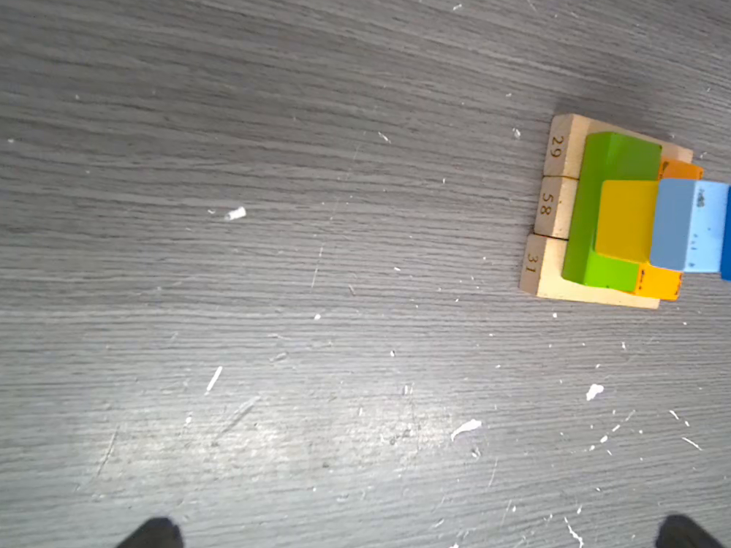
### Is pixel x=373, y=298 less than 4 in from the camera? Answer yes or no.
no

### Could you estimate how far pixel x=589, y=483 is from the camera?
25.5 cm

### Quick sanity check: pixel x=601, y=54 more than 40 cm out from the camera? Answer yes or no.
no

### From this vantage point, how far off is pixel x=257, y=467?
19.8 cm

